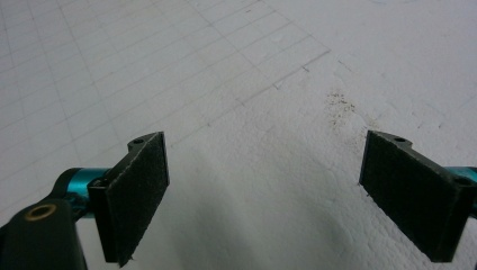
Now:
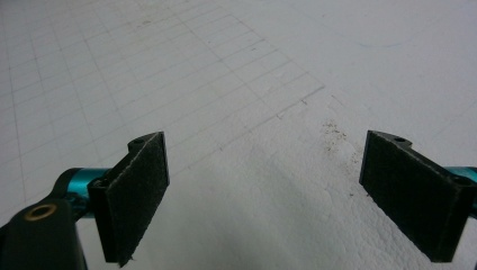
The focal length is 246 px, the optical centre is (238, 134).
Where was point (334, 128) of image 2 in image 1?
[341, 99]
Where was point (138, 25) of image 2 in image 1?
out of view
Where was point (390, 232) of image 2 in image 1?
hidden
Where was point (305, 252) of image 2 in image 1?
[304, 243]
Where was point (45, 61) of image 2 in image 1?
[15, 31]
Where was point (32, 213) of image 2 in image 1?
on the gripper
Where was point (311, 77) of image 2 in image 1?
[314, 40]
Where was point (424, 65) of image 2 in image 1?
[450, 22]
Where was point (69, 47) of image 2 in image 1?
[42, 16]
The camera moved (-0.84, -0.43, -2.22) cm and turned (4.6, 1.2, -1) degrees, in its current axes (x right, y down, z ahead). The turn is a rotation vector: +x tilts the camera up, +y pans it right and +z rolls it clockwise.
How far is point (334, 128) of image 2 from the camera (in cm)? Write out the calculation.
In image 1: (341, 99)
Lens distortion: small
Without the rotation = (341, 99) rotated by (-4.6, -1.2, 1) degrees = (335, 121)
Parallax in y = 121 - 128 = -7 px, too small to triangulate
Depth ~ 16.7 cm
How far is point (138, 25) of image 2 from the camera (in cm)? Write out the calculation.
In image 1: out of view, so can't triangulate
Depth ~ 26.2 cm
